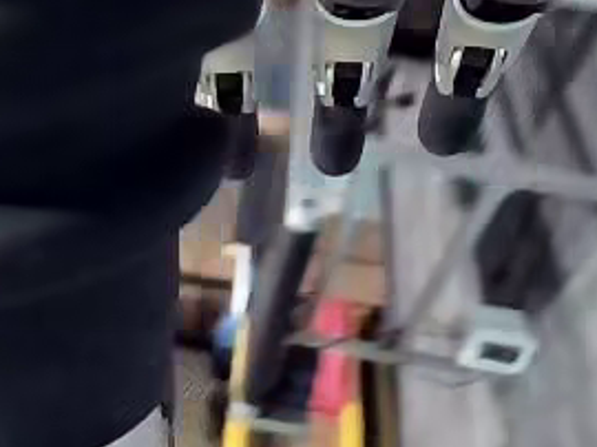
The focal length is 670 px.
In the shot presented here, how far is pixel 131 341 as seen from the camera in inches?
2.47

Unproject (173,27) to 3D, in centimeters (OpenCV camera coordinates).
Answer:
(-1.0, -1.5, 5.5)

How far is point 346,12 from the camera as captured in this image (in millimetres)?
129

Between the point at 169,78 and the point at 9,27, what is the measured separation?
1.5 centimetres

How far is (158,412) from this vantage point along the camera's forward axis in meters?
0.07

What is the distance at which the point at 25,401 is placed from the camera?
0.204 feet

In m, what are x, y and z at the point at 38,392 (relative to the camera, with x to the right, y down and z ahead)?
(-0.025, 0.016, 0.062)

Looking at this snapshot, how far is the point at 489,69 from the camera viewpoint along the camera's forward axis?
0.16 m

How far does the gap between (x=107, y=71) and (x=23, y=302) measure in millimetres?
21

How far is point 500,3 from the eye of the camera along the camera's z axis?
13.5 cm

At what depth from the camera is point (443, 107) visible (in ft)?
0.60

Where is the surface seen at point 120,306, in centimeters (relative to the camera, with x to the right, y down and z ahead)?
(-1.7, 0.8, 6.1)

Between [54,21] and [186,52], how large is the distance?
0.044 ft

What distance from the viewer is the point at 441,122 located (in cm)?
18.9

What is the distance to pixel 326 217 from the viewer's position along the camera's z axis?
3.656 ft
